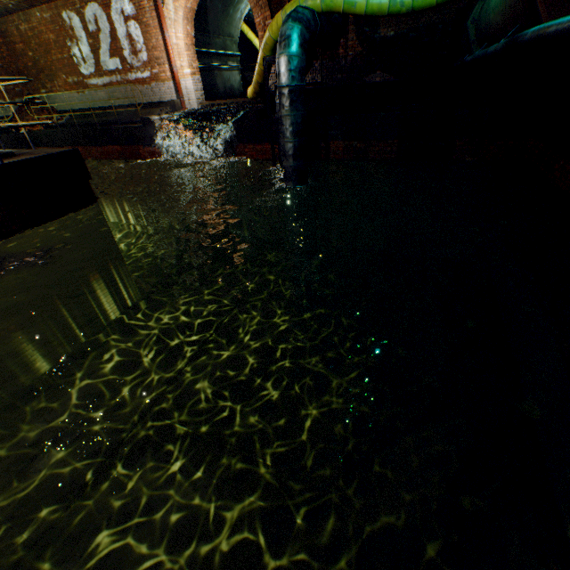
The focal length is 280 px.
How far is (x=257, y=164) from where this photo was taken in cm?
1008

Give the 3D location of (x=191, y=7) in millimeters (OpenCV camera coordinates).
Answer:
(-3462, -10221, 10500)

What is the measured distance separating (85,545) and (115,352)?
400 cm

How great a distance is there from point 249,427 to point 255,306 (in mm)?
4196

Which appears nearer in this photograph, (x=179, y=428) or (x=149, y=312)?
(x=179, y=428)

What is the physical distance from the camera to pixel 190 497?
5297 millimetres

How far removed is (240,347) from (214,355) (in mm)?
785

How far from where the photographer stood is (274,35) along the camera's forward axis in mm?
7027

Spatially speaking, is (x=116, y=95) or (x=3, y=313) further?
(x=116, y=95)

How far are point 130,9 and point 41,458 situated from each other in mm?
15051

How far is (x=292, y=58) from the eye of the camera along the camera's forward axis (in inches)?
216

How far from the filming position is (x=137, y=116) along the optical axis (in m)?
12.7

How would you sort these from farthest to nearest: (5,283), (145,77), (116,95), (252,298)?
(116,95) > (145,77) > (252,298) > (5,283)

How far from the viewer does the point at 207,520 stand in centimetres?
500

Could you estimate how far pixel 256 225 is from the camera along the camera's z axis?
11.5m

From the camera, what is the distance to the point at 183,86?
11.7 m

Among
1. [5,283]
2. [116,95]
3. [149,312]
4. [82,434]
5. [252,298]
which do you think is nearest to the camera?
[5,283]

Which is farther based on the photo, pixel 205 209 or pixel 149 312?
pixel 205 209

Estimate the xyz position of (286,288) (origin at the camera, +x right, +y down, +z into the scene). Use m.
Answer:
(0.05, 0.11, 10.12)

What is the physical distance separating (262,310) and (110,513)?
5.99m

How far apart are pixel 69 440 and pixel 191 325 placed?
3820mm

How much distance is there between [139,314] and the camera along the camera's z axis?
8555 mm

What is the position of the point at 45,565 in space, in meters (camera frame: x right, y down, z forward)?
(-3.82, 4.48, 4.55)
